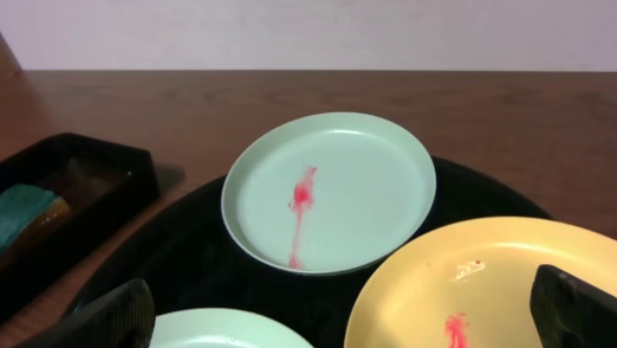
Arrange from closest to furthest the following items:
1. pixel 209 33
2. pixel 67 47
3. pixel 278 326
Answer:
pixel 278 326 → pixel 209 33 → pixel 67 47

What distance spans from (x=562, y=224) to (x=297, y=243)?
192 mm

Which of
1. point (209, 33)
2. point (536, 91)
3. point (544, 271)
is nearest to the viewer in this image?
point (544, 271)

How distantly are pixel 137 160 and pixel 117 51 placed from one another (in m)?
0.466

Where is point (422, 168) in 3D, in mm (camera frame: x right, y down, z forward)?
(99, -5, 325)

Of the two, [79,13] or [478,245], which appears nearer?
[478,245]

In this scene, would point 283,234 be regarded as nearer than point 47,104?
Yes

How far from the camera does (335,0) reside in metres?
0.549

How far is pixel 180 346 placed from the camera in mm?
255

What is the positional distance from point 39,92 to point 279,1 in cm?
51.8

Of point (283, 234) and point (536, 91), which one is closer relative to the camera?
point (283, 234)

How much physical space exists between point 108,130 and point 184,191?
0.777 feet

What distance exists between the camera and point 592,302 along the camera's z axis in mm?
71

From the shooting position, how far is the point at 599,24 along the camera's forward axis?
469mm

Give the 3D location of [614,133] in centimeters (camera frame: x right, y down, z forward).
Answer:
(32.2, -4.3, 38.1)

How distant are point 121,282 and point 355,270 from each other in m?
0.183

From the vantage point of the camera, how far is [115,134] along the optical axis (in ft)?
1.821

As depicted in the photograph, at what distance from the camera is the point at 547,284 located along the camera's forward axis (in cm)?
8.6

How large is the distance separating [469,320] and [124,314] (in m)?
0.214

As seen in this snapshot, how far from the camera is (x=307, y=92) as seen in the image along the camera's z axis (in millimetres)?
566

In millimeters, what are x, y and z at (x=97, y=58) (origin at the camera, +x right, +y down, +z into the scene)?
(-428, -235, 796)

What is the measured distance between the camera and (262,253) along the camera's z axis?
30.5cm

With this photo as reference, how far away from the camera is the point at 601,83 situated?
470 millimetres
